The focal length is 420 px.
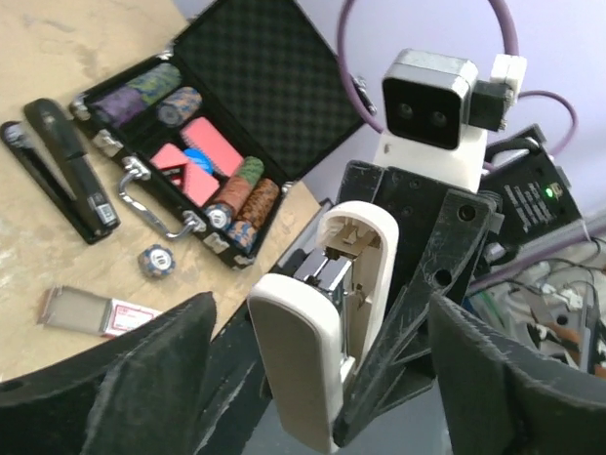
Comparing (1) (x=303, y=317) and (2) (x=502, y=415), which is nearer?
(2) (x=502, y=415)

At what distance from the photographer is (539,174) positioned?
25.2cm

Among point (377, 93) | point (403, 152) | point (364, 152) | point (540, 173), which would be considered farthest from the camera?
point (364, 152)

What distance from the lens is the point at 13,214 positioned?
0.441 metres

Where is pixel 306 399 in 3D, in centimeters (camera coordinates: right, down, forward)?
(0.2, 6.2, 15.1)

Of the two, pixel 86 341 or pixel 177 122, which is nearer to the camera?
pixel 86 341

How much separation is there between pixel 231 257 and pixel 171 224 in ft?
0.302

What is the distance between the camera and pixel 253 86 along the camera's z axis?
2.327 feet

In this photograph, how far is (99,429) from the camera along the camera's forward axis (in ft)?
0.253

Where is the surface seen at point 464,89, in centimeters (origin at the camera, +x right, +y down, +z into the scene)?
(7.5, -6.4, 18.7)

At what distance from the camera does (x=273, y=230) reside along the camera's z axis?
740mm

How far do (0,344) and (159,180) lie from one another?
0.797ft

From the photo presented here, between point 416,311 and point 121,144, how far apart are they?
46.3 cm

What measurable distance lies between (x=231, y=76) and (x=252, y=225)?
0.256 meters

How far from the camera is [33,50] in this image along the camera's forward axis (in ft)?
1.786

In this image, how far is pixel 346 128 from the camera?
2.420 ft

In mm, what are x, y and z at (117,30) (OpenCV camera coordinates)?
(-282, -301, 671)

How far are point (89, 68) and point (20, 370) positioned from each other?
1.318 feet

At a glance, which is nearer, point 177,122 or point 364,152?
point 177,122

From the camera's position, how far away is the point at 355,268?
0.555 ft

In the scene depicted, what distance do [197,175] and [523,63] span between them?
493mm

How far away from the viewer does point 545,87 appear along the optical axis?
68.8 cm

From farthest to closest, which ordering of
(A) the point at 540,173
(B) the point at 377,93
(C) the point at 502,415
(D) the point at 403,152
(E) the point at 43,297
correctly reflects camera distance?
(B) the point at 377,93 → (E) the point at 43,297 → (A) the point at 540,173 → (D) the point at 403,152 → (C) the point at 502,415
